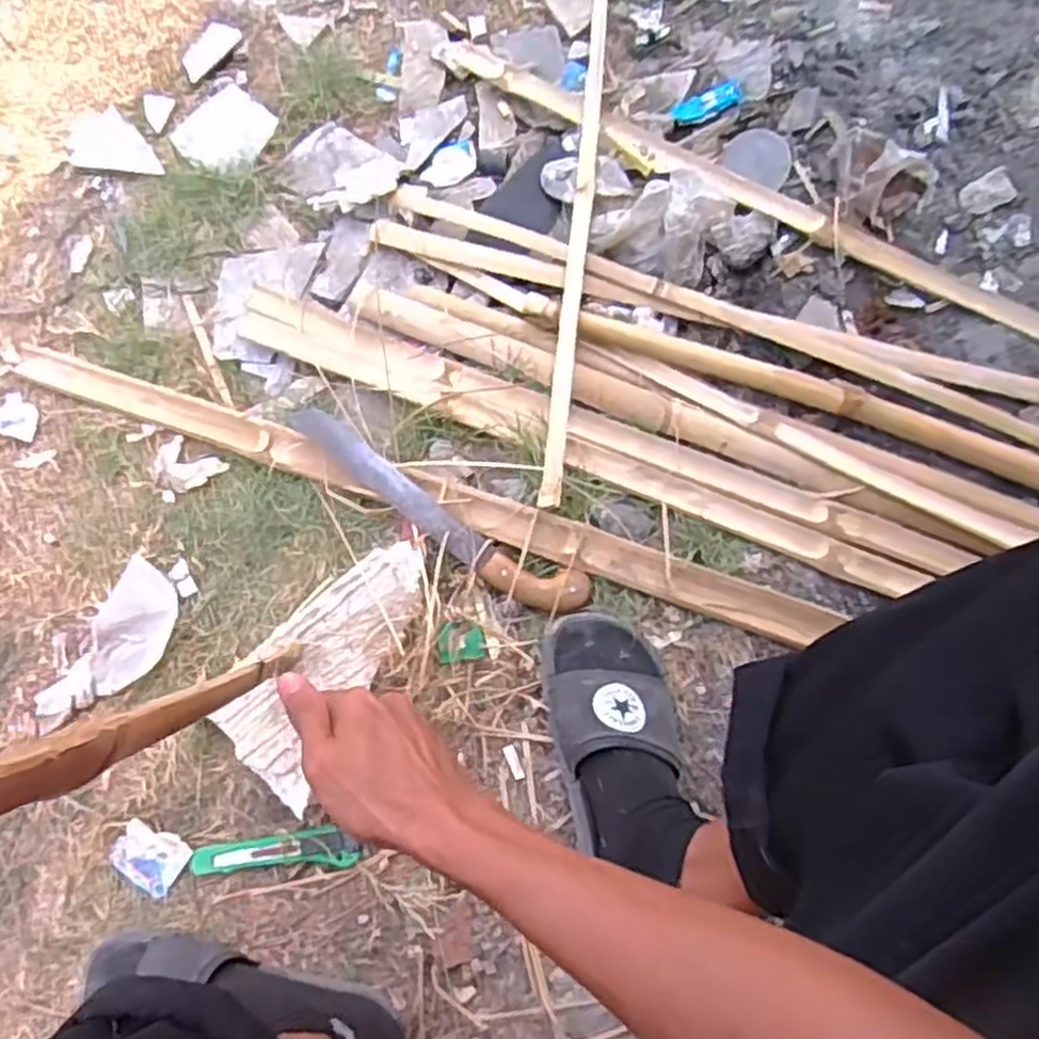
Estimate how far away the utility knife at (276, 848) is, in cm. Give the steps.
Opposite edges: (191, 855), (363, 846)
Physical size parallel to the image plane ≈ 14.5 cm
Apparent size = √((363 - 191)² + (855 - 846)²) = 172 px
Focal length ≈ 800 px
Depth = focal length · physical size / apparent size = 800 · 14.5 / 172 = 67.4 cm
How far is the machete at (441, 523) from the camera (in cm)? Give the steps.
Opposite edges: (289, 424), (583, 608)
Physical size parallel to the image plane ≈ 32.8 cm
Apparent size = √((583 - 289)² + (608 - 424)²) = 347 px
Depth = focal length · physical size / apparent size = 800 · 32.8 / 347 = 75.6 cm
